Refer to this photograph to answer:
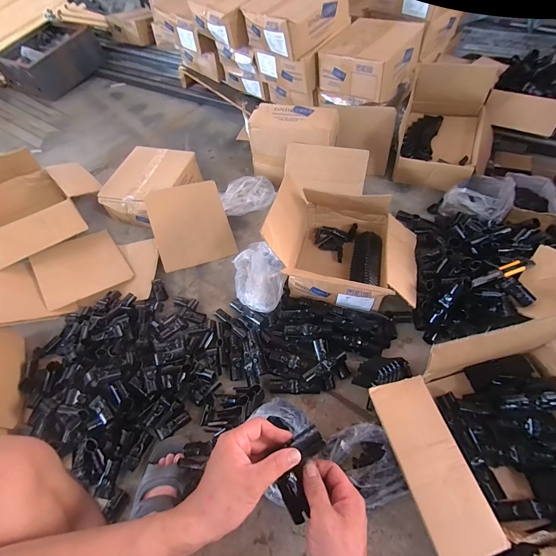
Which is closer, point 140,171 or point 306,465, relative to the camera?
point 306,465

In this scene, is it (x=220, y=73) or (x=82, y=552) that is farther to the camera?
(x=220, y=73)

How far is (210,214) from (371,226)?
0.579 metres

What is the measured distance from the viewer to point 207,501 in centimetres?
32.8

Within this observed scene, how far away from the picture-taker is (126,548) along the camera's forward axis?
11.76 inches

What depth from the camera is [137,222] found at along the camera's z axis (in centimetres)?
118.2

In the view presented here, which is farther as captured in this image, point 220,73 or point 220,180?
point 220,73

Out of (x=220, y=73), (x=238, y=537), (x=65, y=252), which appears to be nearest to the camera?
(x=238, y=537)

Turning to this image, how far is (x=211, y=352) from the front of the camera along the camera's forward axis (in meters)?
0.861

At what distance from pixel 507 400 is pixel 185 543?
27.47 inches

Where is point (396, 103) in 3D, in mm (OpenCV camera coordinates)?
(506, -746, 1323)

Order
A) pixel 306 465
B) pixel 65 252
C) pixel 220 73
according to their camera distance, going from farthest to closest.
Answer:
pixel 220 73 > pixel 65 252 > pixel 306 465

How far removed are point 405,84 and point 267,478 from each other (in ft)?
5.009

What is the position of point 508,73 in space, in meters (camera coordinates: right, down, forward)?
(1.069, -0.949, 1.433)

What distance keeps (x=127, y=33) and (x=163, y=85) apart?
577 mm

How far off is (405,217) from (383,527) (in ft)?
3.099

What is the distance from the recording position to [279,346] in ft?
2.817

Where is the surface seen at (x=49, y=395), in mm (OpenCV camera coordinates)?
(-578, 296, 780)

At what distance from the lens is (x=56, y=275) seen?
1.117 metres

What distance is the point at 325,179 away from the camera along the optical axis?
1.160m

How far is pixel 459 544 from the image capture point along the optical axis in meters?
0.519

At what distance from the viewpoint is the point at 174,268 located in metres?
1.061

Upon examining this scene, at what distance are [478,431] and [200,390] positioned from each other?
0.658 metres
